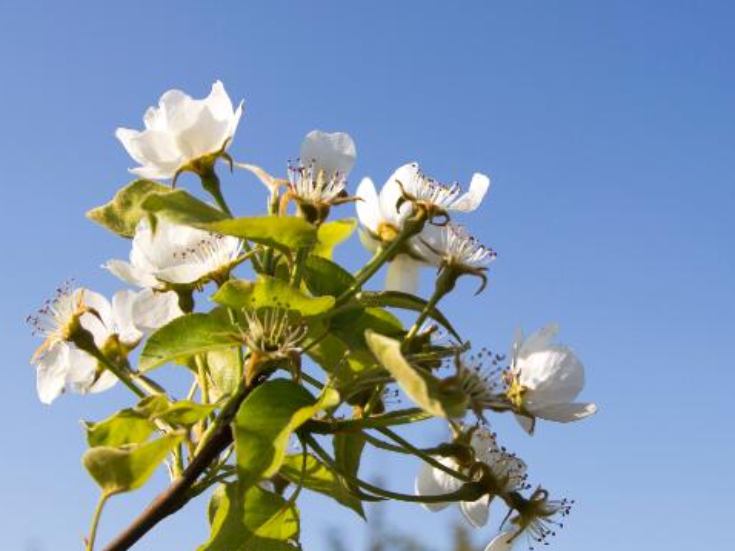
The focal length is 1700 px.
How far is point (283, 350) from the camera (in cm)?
36.0
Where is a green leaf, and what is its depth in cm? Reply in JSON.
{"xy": [242, 548], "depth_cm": 38.7}
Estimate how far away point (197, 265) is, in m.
0.385
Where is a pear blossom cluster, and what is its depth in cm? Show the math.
Position in the image: (269, 330)
Opposite edges: (140, 220), (582, 417)
Size in the image = √((582 - 140)² + (417 - 220)²) = 484 px
True size ≈ 11.2 cm
Distance = focal length · true size / size in the image = 1700 · 11.2 / 484 = 39.3 cm
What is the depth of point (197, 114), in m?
0.396
